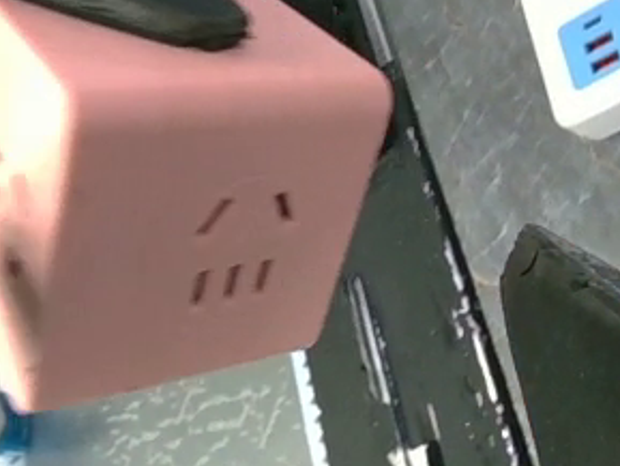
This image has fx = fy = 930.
Point (473, 413) or point (303, 166): which one is farther away from the camera? -> Point (473, 413).
Report the point-to-point distance between point (65, 263) and point (43, 84). A rough figure will do. -> 3 cm.
Compute the depth of point (65, 263) in camera coordinates. A rough figure will do. -> 14 cm.
